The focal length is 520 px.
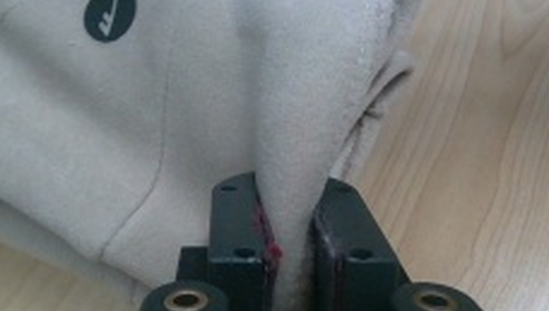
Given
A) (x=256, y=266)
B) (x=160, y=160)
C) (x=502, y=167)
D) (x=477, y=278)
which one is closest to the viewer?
(x=256, y=266)

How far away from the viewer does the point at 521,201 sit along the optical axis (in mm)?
179

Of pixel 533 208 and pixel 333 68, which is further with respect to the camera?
pixel 533 208

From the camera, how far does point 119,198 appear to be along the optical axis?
0.120m

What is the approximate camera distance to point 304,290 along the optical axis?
3.61 inches

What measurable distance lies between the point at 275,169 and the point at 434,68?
0.148 meters

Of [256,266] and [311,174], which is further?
[311,174]

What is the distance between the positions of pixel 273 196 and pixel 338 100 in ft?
0.069

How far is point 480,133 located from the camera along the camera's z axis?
0.199m

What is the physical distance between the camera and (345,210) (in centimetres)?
9.2

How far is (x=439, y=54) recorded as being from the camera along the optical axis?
9.04 inches

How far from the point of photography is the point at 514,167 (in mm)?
188

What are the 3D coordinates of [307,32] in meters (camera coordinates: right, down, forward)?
(0.006, -0.023, 0.101)

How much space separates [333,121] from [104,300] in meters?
0.118

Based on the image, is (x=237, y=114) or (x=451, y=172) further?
(x=451, y=172)

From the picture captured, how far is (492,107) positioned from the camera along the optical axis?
0.679ft

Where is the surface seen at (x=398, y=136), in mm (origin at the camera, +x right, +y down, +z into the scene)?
(46, -7, 204)

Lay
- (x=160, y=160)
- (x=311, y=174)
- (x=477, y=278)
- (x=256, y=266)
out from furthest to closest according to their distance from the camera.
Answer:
(x=477, y=278) > (x=160, y=160) > (x=311, y=174) > (x=256, y=266)

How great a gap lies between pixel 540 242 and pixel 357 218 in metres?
0.107

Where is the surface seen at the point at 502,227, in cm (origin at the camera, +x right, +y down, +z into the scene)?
(7.3, 2.4, 17.3)

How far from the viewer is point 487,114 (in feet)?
0.672

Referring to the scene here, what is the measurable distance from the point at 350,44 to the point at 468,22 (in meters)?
0.161

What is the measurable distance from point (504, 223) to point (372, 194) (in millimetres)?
43
